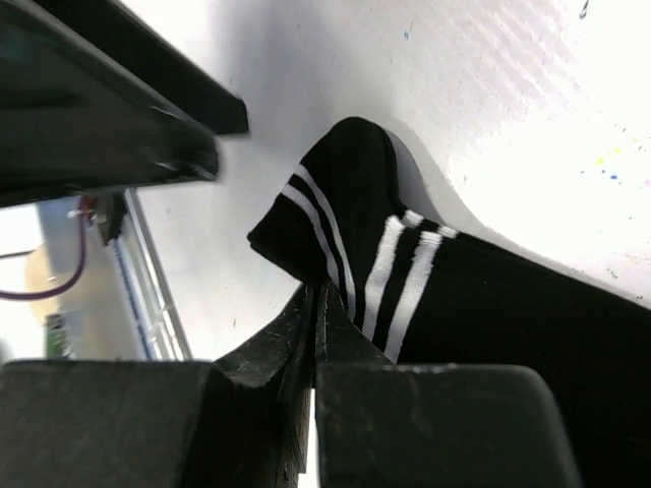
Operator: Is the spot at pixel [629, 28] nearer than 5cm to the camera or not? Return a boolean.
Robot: false
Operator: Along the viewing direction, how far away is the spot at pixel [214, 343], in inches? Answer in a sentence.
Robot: Relative to the camera, the spot at pixel [214, 343] sits at a depth of 9.7in.
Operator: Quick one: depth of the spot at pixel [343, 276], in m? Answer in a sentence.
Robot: Measured from the camera, the spot at pixel [343, 276] is 0.136m away.
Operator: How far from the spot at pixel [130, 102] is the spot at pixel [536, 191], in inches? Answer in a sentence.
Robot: The estimated distance from the spot at pixel [130, 102] to the spot at pixel [536, 191] is 3.9in.
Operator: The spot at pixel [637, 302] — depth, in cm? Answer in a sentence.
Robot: The z-distance from the camera to the spot at pixel [637, 302] is 8.2cm.
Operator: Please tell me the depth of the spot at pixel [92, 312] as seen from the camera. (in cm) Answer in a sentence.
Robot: In camera coordinates, the spot at pixel [92, 312] has a depth of 51.7cm.
